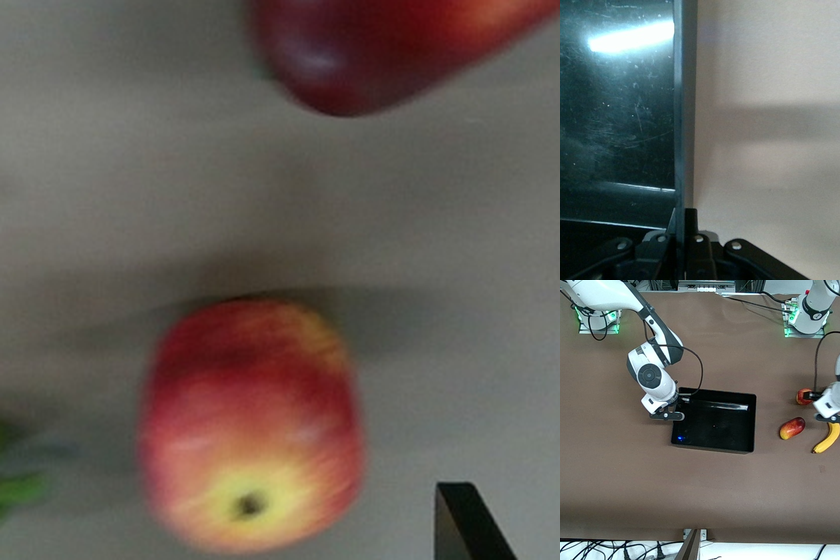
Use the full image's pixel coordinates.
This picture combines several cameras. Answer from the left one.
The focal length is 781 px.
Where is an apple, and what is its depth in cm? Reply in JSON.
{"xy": [248, 420], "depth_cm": 21.0}
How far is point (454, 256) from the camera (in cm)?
25.0
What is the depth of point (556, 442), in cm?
28.4
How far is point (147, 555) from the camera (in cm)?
31.2
